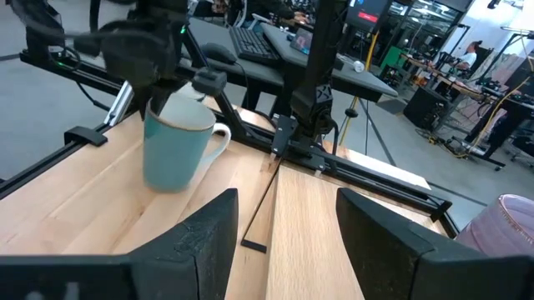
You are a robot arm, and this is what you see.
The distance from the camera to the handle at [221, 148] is 536 mm.
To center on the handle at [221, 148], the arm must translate left.
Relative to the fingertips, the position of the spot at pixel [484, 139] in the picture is higher.
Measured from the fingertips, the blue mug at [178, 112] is 331 mm away.
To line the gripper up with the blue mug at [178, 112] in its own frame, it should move 137 mm left and 29 mm down.
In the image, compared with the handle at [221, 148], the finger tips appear lower.
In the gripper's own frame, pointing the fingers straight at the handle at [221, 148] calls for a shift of 96 mm left and 126 mm down.
